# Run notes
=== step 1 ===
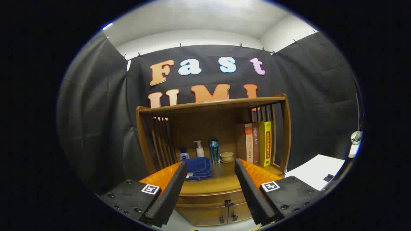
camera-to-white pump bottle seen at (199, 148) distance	63.0 cm.
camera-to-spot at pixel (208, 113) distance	69.4 cm.
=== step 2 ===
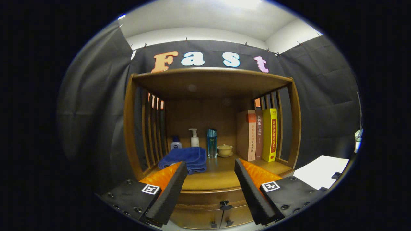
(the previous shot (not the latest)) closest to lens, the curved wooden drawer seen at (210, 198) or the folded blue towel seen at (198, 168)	The curved wooden drawer.
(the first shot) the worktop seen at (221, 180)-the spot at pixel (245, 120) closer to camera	The worktop seen at (221, 180).
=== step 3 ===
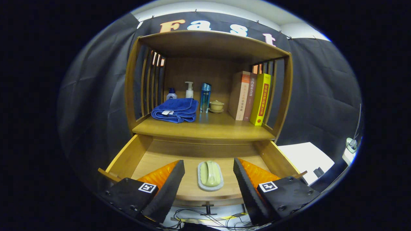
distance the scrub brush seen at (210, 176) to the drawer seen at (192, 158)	14.0 cm.
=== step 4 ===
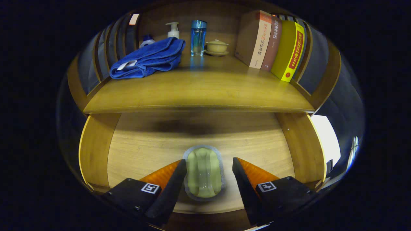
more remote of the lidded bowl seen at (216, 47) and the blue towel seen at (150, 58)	The lidded bowl.
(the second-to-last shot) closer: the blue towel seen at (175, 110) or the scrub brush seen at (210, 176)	The scrub brush.
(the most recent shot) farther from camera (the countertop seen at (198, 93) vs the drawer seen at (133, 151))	The drawer.
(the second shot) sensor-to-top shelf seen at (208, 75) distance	29.9 cm.
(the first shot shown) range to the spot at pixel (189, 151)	66.3 cm.
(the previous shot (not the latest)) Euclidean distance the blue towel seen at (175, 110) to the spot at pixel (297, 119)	130.0 cm.
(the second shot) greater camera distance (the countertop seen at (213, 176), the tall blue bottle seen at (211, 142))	The tall blue bottle.
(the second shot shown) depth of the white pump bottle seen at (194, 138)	56.3 cm.
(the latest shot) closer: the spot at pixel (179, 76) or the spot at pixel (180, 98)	The spot at pixel (180, 98).
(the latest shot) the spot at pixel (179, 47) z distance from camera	20.2 cm.
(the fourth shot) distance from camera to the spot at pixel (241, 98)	14.7 cm.
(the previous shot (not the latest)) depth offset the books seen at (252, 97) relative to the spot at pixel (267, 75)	9.8 cm.
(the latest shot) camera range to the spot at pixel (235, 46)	34.0 cm.
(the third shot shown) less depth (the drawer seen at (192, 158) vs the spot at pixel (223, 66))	The drawer seen at (192, 158).
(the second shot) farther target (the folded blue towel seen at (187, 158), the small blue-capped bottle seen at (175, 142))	The small blue-capped bottle.
